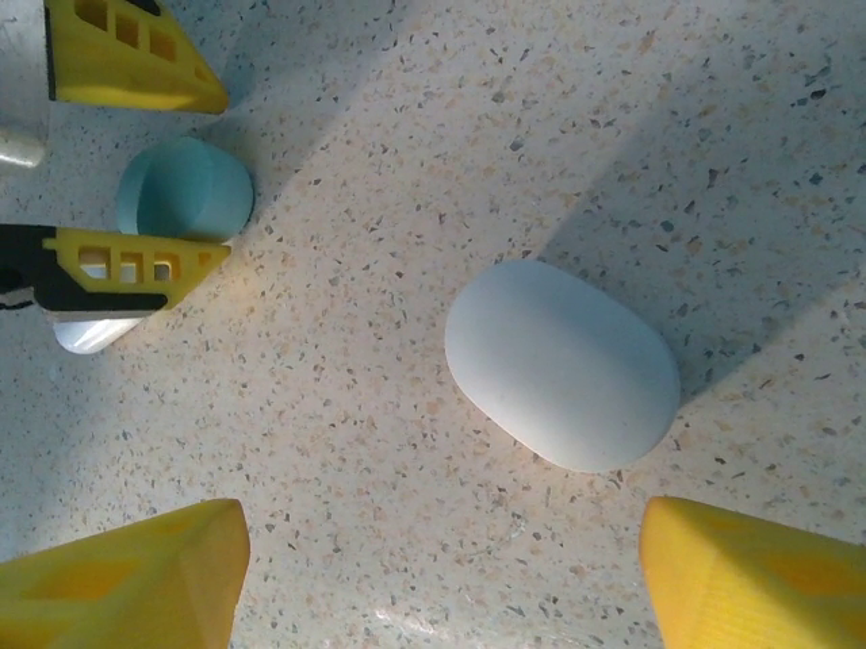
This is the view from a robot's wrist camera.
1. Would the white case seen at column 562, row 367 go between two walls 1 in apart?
no
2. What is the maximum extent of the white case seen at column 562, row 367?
2.3 in
